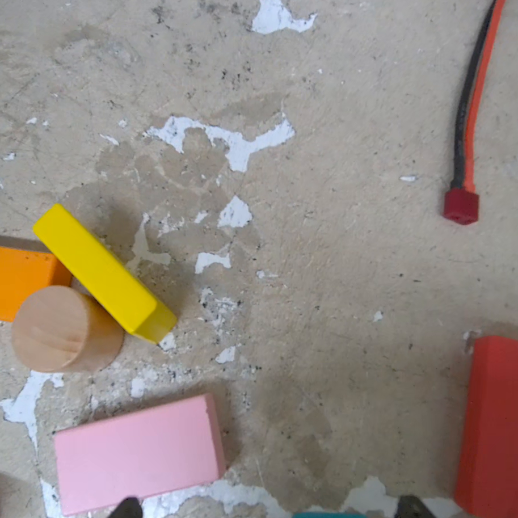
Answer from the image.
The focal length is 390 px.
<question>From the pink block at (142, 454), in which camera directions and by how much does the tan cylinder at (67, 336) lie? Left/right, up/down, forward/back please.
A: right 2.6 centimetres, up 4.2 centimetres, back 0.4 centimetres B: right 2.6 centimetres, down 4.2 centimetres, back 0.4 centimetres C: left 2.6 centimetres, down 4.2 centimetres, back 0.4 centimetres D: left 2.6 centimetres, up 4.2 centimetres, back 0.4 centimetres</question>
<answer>D</answer>
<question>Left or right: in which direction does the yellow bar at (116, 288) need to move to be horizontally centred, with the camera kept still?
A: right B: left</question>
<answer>A</answer>
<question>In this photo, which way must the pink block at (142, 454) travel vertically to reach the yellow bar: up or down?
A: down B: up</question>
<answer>B</answer>
